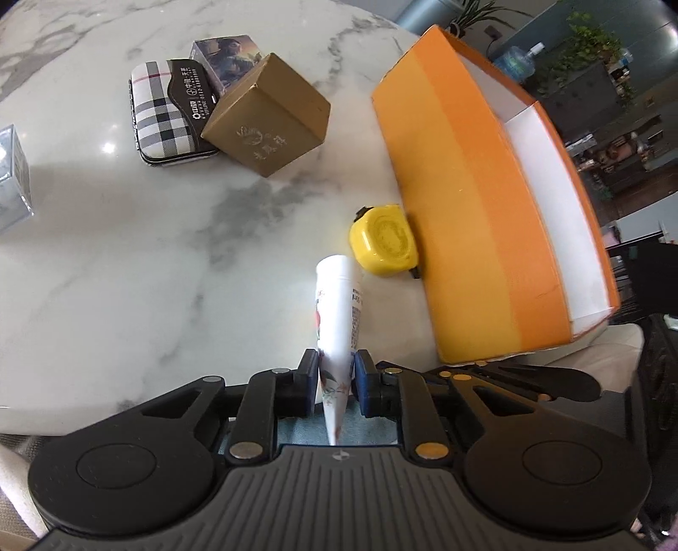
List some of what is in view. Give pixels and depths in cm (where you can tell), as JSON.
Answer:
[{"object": "orange box", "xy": [465, 203], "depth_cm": 21.0}, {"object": "water-cooler bottle", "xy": [518, 63]}]

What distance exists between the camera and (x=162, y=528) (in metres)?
0.037

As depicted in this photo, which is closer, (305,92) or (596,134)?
(305,92)

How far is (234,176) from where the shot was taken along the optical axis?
0.664 feet

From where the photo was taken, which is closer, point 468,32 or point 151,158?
point 151,158

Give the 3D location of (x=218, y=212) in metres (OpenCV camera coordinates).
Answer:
(-0.080, -0.051, 0.191)

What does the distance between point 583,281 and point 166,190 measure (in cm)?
42.9

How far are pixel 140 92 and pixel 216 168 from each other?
0.291 feet

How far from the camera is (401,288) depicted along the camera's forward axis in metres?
0.251

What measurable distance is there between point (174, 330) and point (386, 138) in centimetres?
25.3

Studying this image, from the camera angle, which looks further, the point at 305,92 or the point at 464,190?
the point at 464,190

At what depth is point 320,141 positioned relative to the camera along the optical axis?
178 mm

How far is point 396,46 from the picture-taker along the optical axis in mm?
399

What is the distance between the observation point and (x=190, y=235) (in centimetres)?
17.8

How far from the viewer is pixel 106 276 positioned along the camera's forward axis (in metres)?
0.144

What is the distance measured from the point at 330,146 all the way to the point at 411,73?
0.110 meters

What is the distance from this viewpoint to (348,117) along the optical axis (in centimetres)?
27.9

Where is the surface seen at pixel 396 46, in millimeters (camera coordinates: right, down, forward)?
(87, -398, 399)
